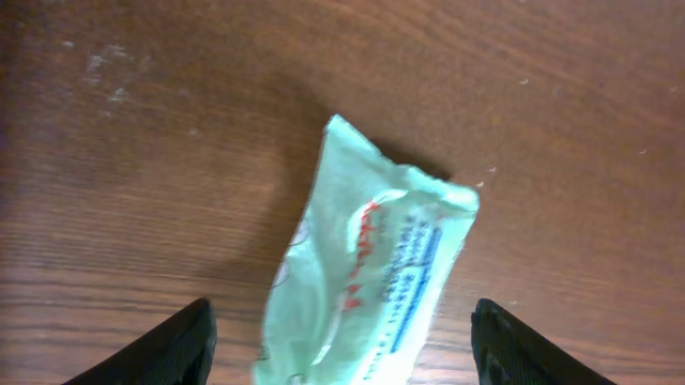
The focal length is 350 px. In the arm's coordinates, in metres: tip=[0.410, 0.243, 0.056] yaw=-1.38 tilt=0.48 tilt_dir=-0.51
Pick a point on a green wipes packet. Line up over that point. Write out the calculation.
Green wipes packet: pixel (389, 218)
Spot straight below the gripper: (305, 274)
Gap right in the picture ≈ 0.026 m
Gap up in the picture ≈ 0.024 m
Picture right, in the arm's axes = (cos(yaw), sin(yaw)) = (cos(-1.38), sin(-1.38)) = (0.190, -0.982)
Picture up, in the arm's axes = (-sin(yaw), cos(yaw)) = (0.982, 0.190)
Move = gap right × picture right + gap up × picture up = 0.026 × (0.190, -0.982) + 0.024 × (0.982, 0.190) = (0.029, -0.021) m
New position = tip + move = (0.410, 0.243) + (0.029, -0.021) = (0.439, 0.222) m
Distance to move = √(0.029² + (-0.021)²) = 0.036 m
Already lined up (within 0.02 m)? 0.036 ≥ 0.02, so no
